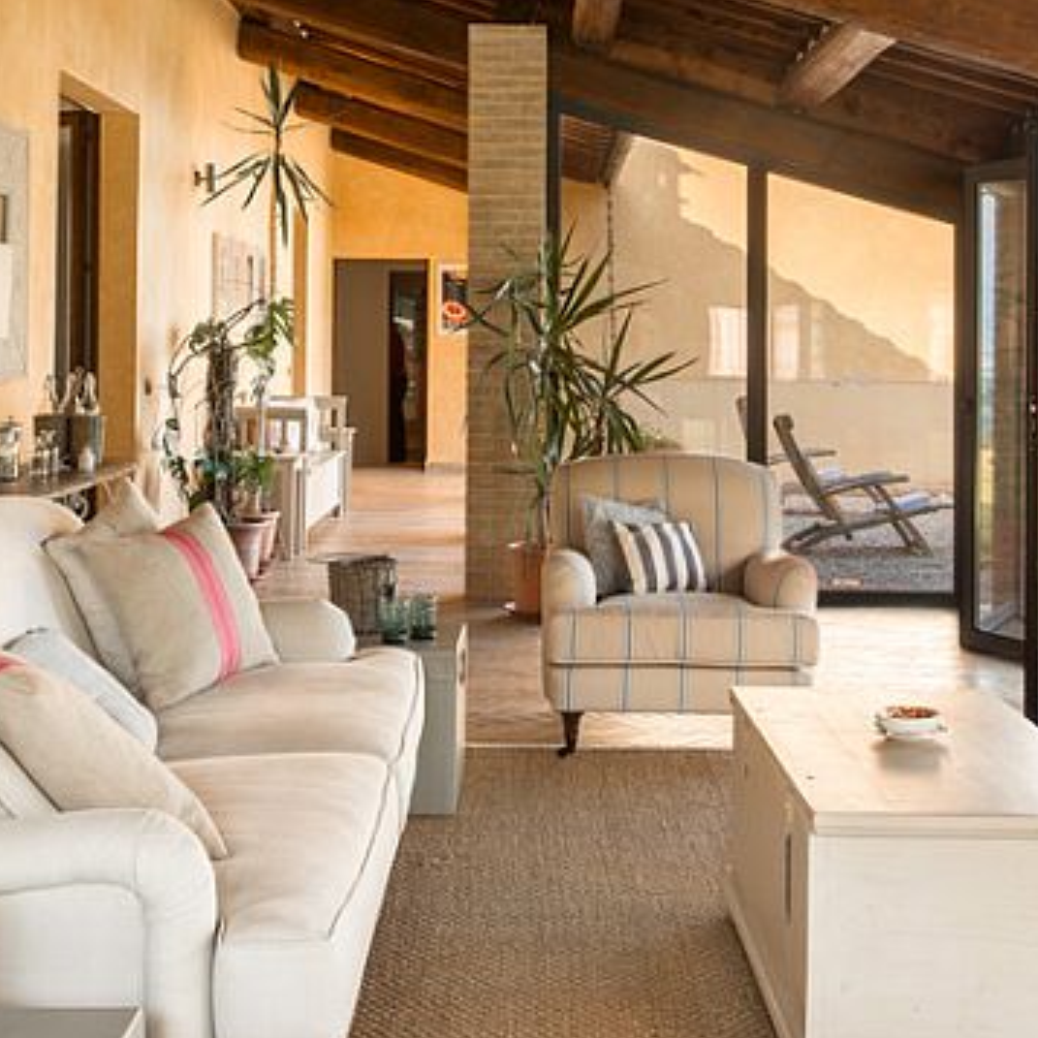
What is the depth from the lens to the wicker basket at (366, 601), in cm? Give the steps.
Edge pixels: (362, 554), (363, 639)
True size across the view ~ 24.3 cm
Size in the image = sqrt((363 - 362)**2 + (639 - 554)**2) = 85 px
Focal length ~ 1900 px
Distance = focal length * true size / size in the image = 1900 * 24.3 / 85 = 543.2 cm
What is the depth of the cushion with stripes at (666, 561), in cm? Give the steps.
Edge pixels: (619, 553), (703, 553)
True size across the view ~ 28.0 cm
Size in the image = 703 - 619 = 84 px
Distance = focal length * true size / size in the image = 1900 * 28.0 / 84 = 633.3 cm
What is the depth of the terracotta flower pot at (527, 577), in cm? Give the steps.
Edge pixels: (528, 541), (521, 620)
True size across the view ~ 37.1 cm
Size in the image = sqrt((528 - 521)**2 + (620 - 541)**2) = 79 px
Distance = focal length * true size / size in the image = 1900 * 37.1 / 79 = 892.3 cm
